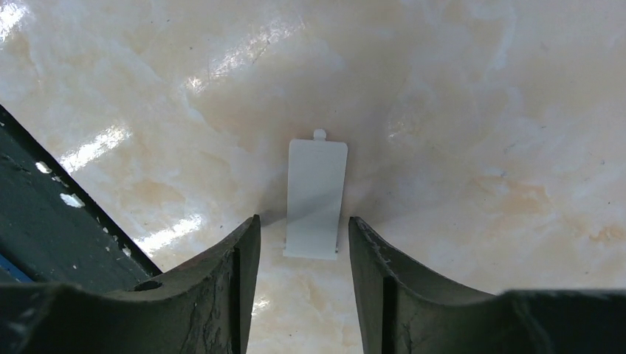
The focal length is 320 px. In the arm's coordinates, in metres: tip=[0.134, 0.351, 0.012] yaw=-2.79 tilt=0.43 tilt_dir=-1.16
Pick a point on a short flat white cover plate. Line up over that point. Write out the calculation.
Short flat white cover plate: pixel (315, 195)
Spot straight below the gripper: (304, 220)
Error right in the image ≈ 0.005 m
Error up in the image ≈ 0.013 m
Image right, in the arm's axes = (cos(yaw), sin(yaw)) = (cos(-2.79), sin(-2.79)) = (-0.939, -0.344)
Image up, in the arm's axes = (-sin(yaw), cos(yaw)) = (0.344, -0.939)
Move = error right × image right + error up × image up = 0.005 × (-0.939, -0.344) + 0.013 × (0.344, -0.939) = (0.000, -0.014) m
Goal = tip + move = (0.134, 0.351) + (0.000, -0.014) = (0.134, 0.337) m
Distance to move = √(0.000² + (-0.014)²) = 0.014 m
Lined up before the move (within 0.02 m)? 0.014 < 0.02, so yes
